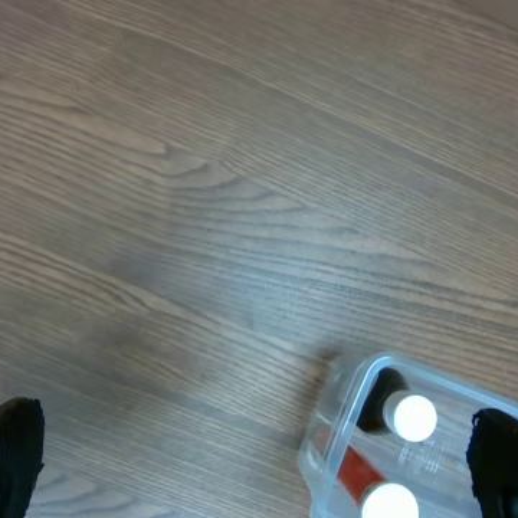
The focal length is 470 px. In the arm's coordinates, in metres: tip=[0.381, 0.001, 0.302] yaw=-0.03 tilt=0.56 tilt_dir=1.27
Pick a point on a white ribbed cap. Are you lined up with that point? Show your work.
White ribbed cap: at (394, 495)
Where the gripper would land: (192, 328)
Gap right in the picture ≈ 0.115 m
Gap up in the picture ≈ -0.089 m
Picture right, in the arm's axes = (cos(yaw), sin(yaw)) = (cos(-0.03), sin(-0.03)) = (1.000, -0.030)
Picture up, in the arm's axes = (-sin(yaw), cos(yaw)) = (0.030, 1.000)
Move = gap right · picture right + gap up · picture up = 0.115 · (1.000, -0.030) + (-0.089) · (0.030, 1.000) = (0.112, -0.092) m
Goal = tip + move = (0.381, 0.001) + (0.112, -0.092) = (0.493, -0.091) m
Length of the move = √(0.112² + (-0.092)²) = 0.145 m
Lined up (within 0.02 m)? 0.145 ≥ 0.02, so no
